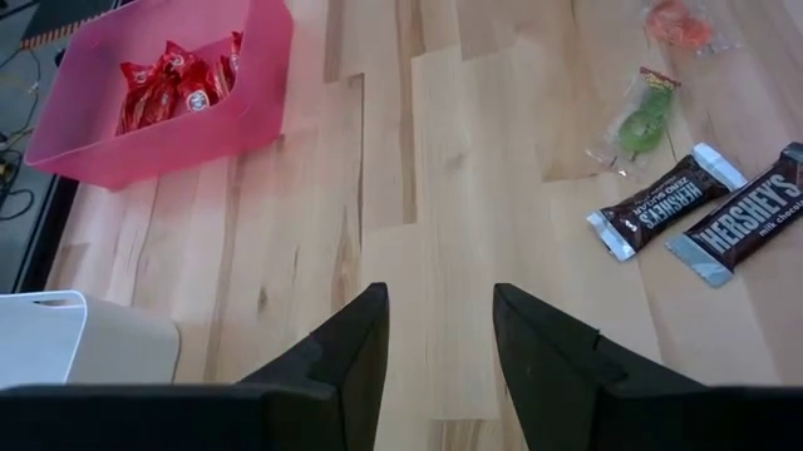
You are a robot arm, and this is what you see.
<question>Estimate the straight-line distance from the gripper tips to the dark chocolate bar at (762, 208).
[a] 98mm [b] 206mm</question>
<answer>b</answer>
